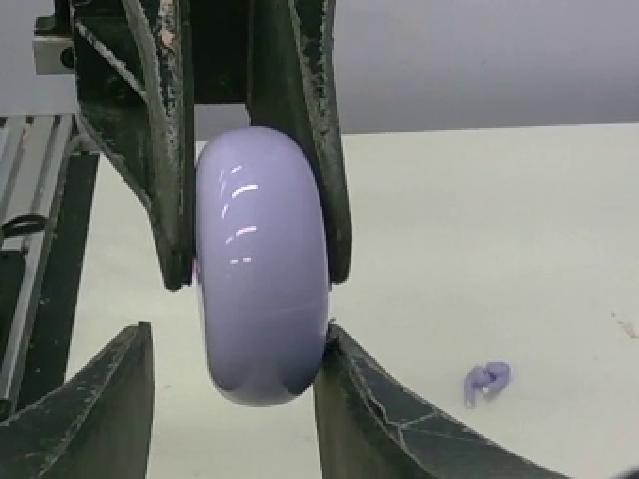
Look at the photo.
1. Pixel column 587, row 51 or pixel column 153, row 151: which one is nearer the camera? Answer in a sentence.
Of pixel column 587, row 51 and pixel column 153, row 151, the shallower in depth is pixel column 153, row 151.
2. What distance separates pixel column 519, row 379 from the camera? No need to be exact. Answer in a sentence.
As far as I can tell, pixel column 519, row 379 is 55 centimetres from the camera.
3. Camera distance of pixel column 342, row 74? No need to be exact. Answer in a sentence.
Pixel column 342, row 74 sits 78 centimetres from the camera.
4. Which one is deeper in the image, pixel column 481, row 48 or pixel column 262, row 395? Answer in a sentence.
For pixel column 262, row 395 versus pixel column 481, row 48, the deeper object is pixel column 481, row 48.
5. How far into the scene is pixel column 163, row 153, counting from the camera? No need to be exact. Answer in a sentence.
The picture puts pixel column 163, row 153 at a depth of 13 centimetres.
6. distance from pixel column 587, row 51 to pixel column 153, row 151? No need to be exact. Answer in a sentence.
From pixel column 587, row 51 to pixel column 153, row 151 it is 75 centimetres.
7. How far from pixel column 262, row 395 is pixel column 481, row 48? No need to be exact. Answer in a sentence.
The distance separating pixel column 481, row 48 and pixel column 262, row 395 is roughly 72 centimetres.
